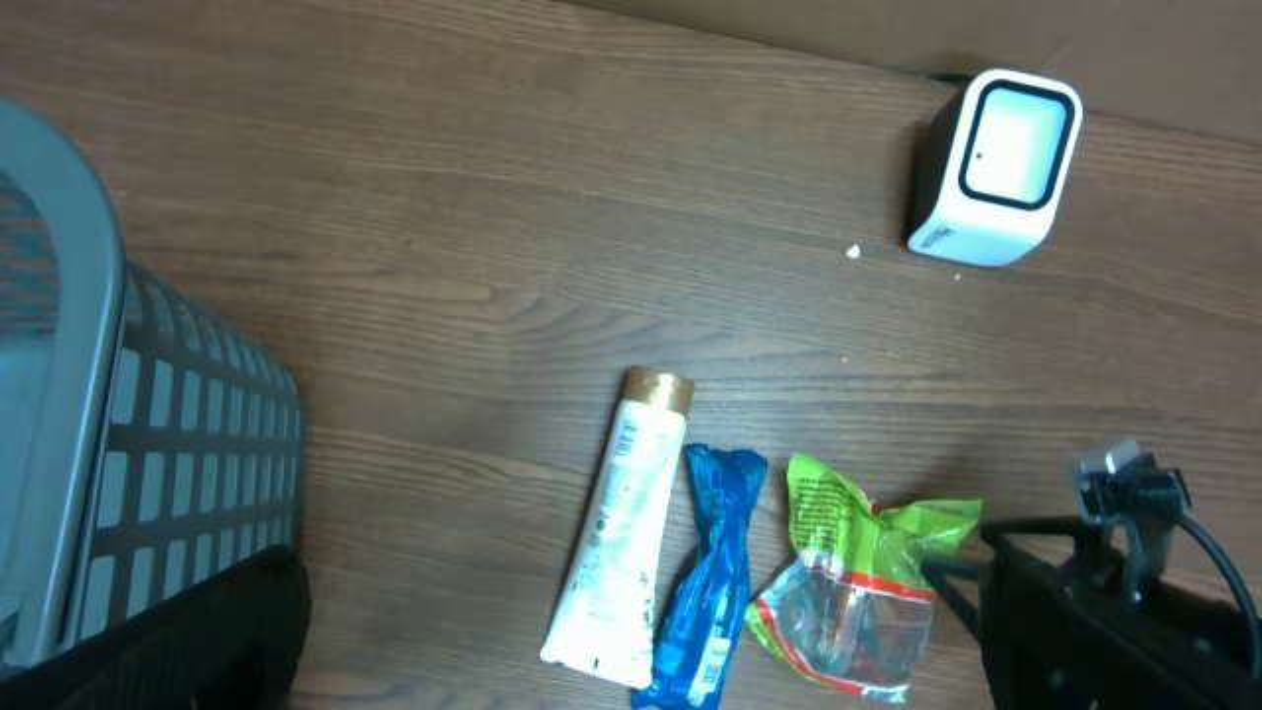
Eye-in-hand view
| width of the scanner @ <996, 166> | 94 mm |
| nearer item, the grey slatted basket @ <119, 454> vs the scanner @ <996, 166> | The grey slatted basket |
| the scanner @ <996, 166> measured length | 140 mm |
